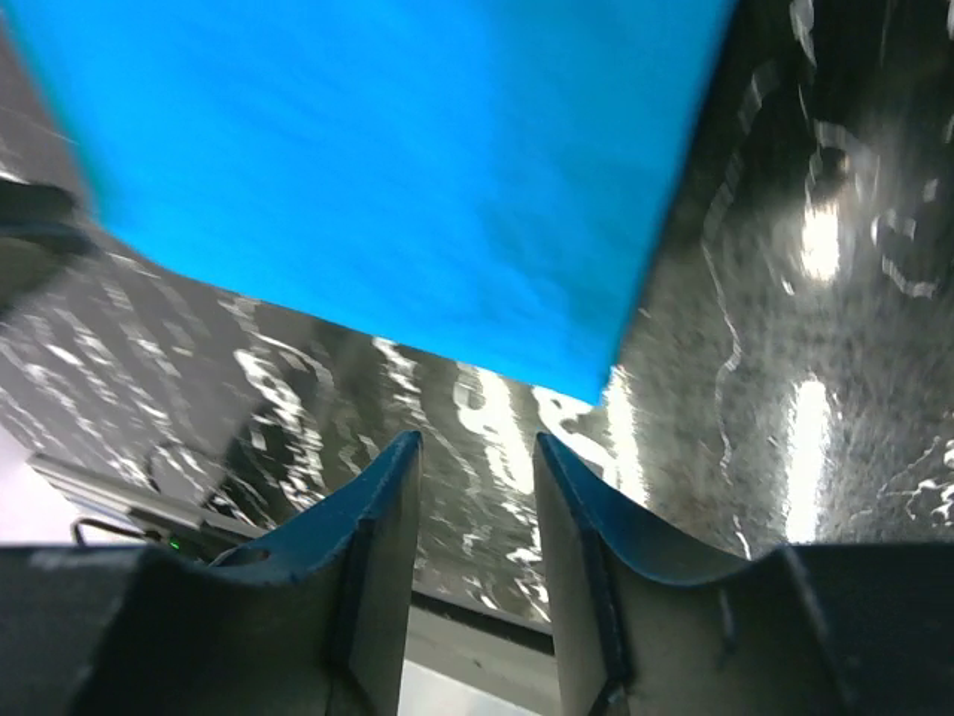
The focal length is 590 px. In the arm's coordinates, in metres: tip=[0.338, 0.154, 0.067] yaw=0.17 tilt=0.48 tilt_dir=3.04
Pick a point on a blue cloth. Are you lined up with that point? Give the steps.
Blue cloth: pixel (433, 175)
Going straight down, the gripper lands at: (543, 336)
Error right in the picture ~ -0.036 m
Error up in the picture ~ 0.045 m
Picture right, in the arm's axes = (cos(yaw), sin(yaw)) = (cos(0.17), sin(0.17)) = (0.986, 0.169)
Picture up, in the arm's axes = (-sin(yaw), cos(yaw)) = (-0.169, 0.986)
Move = error right * picture right + error up * picture up = -0.036 * (0.986, 0.169) + 0.045 * (-0.169, 0.986) = (-0.043, 0.038) m
Target = tip + move = (0.338, 0.154) + (-0.043, 0.038) = (0.295, 0.192) m
Length of the move = sqrt((-0.043)**2 + 0.038**2) = 0.057 m
Lined up (within 0.02 m)? 0.057 >= 0.02, so no
